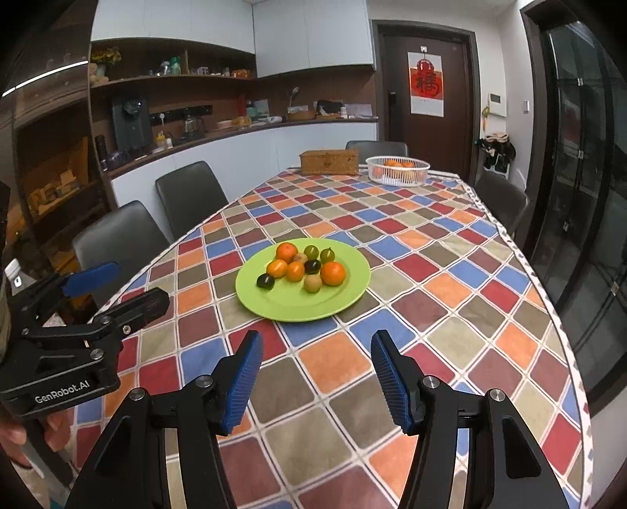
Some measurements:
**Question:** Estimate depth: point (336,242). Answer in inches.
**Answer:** About 18.4 inches

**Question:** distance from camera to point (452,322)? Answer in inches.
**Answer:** About 11.9 inches

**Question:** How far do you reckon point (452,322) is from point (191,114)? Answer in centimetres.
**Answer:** About 204.5 centimetres

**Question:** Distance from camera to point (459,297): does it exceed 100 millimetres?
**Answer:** Yes

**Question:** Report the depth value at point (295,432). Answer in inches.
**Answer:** About 8.0 inches

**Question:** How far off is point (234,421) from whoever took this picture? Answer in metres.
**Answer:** About 0.070 metres

